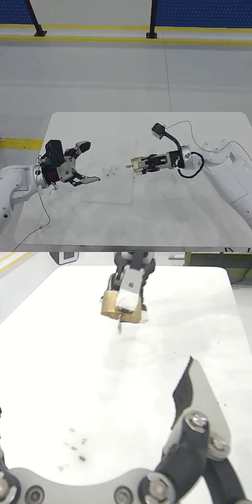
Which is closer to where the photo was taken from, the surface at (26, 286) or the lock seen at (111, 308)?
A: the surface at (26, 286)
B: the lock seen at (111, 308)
B

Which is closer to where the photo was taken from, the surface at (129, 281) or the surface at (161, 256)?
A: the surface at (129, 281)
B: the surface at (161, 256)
A

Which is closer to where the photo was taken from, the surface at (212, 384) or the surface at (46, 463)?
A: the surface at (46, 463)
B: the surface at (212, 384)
A

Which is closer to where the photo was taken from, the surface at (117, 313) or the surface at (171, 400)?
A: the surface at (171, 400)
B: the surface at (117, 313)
B

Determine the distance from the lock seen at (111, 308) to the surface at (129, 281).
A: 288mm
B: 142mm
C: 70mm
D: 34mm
D

